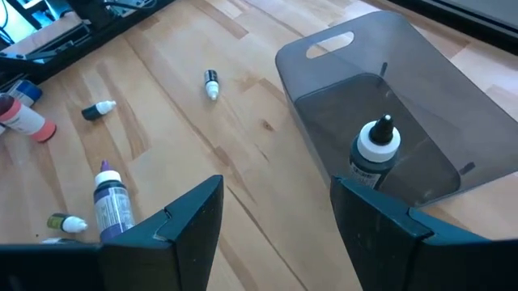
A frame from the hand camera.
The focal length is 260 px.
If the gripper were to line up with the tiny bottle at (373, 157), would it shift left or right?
I'd say right.

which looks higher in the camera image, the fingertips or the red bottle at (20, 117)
In the camera image, the red bottle at (20, 117) appears higher than the fingertips.

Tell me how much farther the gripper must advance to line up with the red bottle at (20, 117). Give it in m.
Estimated 0.249 m.

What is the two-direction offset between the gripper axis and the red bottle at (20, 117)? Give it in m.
It's 0.335 m left and 0.035 m down in the gripper's frame.

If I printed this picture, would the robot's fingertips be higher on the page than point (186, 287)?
Yes.

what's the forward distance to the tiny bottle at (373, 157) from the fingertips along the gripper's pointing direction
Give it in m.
Roughly 0.077 m ahead of the tips.

